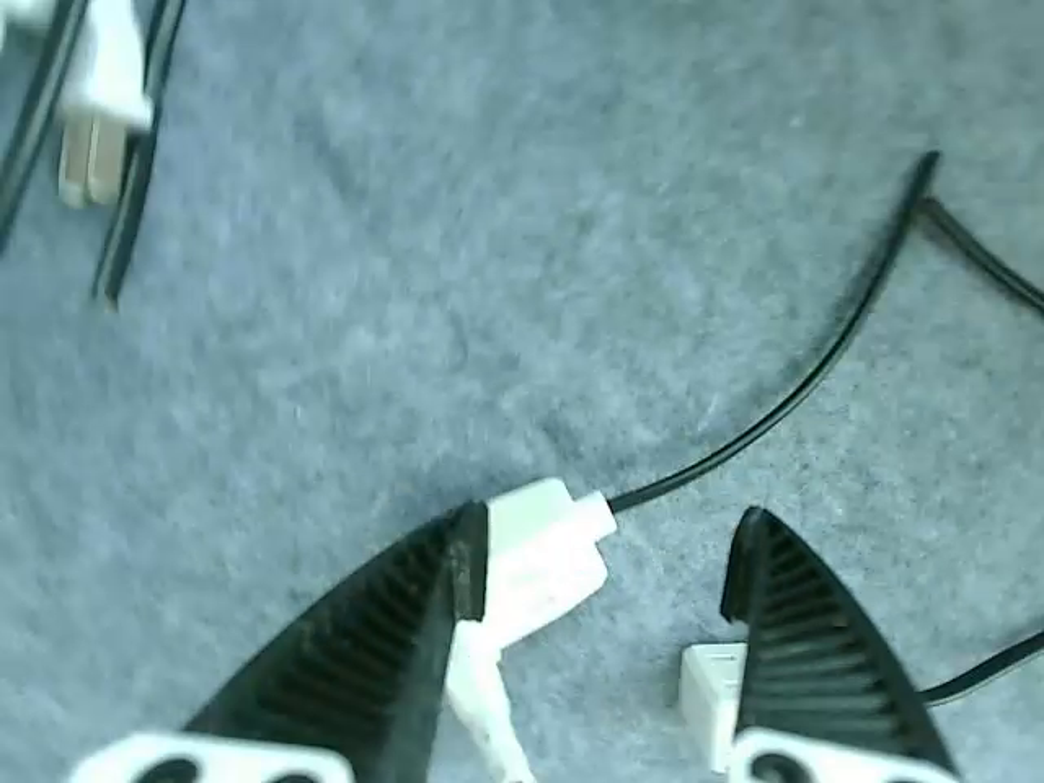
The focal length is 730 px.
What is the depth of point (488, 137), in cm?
17.8
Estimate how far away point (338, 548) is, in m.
0.191
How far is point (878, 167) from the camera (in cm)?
19.2
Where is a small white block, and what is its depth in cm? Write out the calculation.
Pixel: (710, 702)
Endpoints: (699, 752), (715, 644)
Size in the image = sqrt((715 - 699)^2 + (752 - 644)^2) = 109 px
True size ≈ 2.7 cm
Distance = focal length * true size / size in the image = 730 * 2.7 / 109 = 18.1 cm
